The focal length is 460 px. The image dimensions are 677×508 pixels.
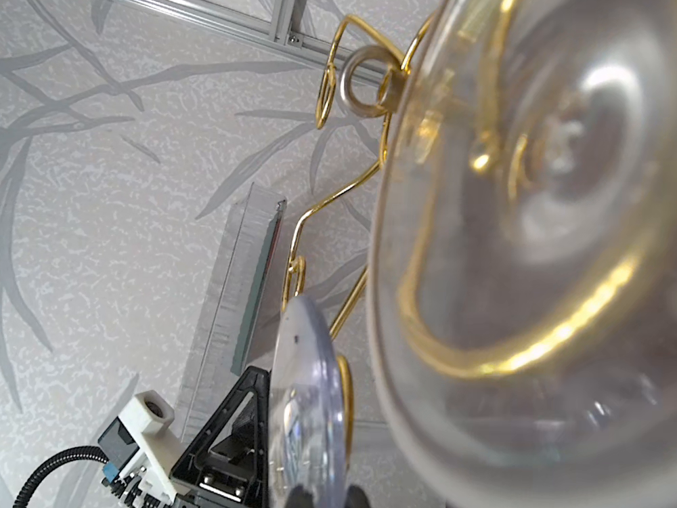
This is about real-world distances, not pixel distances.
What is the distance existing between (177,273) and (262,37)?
421 mm

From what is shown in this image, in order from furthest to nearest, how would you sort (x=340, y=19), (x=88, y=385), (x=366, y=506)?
(x=340, y=19) → (x=88, y=385) → (x=366, y=506)

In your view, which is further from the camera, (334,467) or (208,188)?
(208,188)

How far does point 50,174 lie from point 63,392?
1.009 feet

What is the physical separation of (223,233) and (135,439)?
43.6 cm

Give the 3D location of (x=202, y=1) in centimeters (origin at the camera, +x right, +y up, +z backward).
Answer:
(-23.8, 41.3, -78.0)

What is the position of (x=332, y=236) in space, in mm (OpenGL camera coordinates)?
(-13, 29, -790)

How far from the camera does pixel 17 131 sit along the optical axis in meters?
0.685

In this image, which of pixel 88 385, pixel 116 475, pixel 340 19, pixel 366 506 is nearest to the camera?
pixel 366 506

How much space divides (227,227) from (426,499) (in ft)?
1.691

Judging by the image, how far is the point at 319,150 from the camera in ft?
2.676

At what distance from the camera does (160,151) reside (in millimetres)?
739

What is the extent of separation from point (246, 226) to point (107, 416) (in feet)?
1.074

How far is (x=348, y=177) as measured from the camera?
0.820 meters

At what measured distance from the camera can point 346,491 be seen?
89mm

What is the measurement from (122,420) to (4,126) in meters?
0.575

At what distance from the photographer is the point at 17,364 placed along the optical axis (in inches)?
24.53

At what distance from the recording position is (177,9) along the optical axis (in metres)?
0.778

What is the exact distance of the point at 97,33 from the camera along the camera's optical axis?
0.750 metres

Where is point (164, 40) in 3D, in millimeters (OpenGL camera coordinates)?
(-305, 349, -779)

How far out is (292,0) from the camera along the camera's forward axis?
73.3 cm

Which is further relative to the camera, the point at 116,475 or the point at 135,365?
the point at 135,365

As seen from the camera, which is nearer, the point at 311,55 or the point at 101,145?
the point at 101,145
